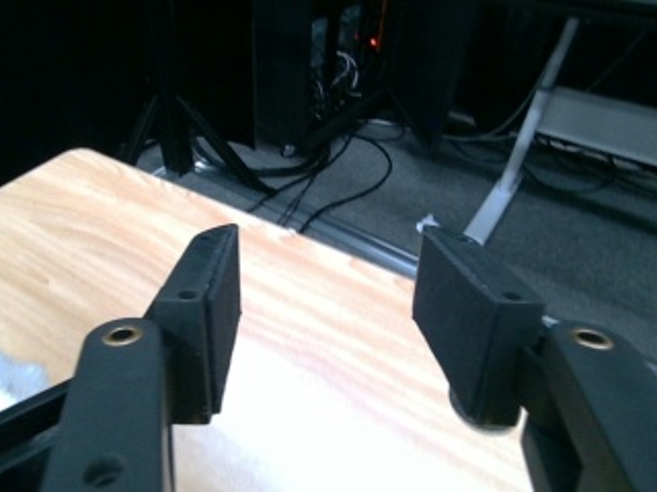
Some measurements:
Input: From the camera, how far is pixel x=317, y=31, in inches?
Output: 61.0
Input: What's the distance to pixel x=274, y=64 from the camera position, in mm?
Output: 1429
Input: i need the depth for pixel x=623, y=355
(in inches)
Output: 2.6
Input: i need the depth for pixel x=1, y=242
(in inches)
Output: 16.7
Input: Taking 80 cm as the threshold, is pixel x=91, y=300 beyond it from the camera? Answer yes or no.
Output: no
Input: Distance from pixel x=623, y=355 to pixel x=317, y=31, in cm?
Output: 167.1
